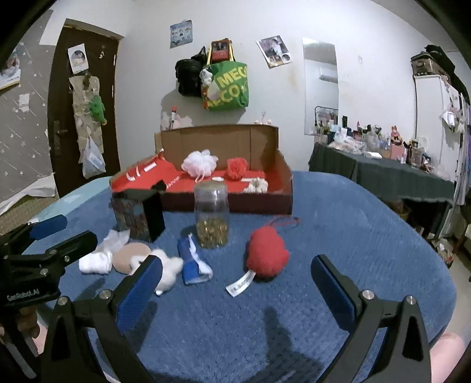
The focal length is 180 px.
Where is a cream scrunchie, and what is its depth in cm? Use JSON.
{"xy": [257, 186], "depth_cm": 32.5}
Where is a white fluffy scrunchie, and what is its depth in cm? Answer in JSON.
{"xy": [169, 270], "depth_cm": 16.7}
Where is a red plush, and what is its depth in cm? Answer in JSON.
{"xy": [266, 255], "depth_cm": 17.1}
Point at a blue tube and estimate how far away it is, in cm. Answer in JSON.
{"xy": [193, 262], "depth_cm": 18.1}
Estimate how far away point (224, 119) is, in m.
1.30
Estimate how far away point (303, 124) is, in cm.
124.8
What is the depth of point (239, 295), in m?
0.16
